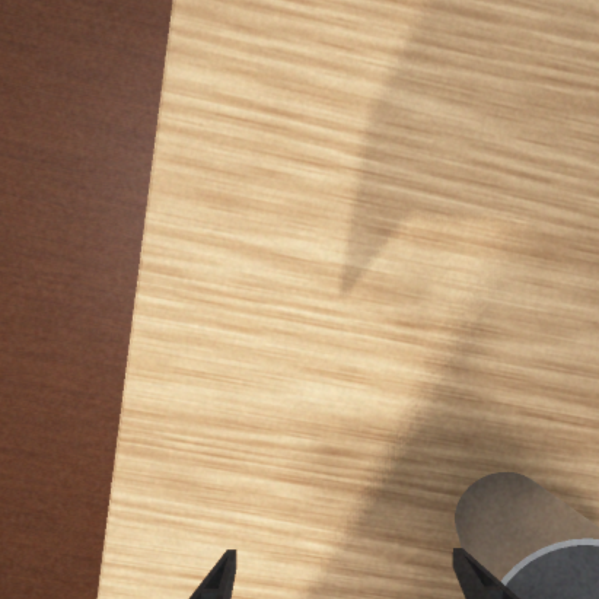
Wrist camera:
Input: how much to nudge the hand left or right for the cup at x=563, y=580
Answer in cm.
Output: 12.6 cm to the right
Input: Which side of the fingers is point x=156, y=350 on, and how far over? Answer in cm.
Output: 8.9 cm to the left
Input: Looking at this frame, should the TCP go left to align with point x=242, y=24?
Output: yes
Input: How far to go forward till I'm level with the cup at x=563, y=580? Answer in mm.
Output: about 115 mm
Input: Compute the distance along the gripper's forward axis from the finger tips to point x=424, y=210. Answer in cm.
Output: about 13.5 cm
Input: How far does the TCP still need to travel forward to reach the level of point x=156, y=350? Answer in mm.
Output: about 136 mm
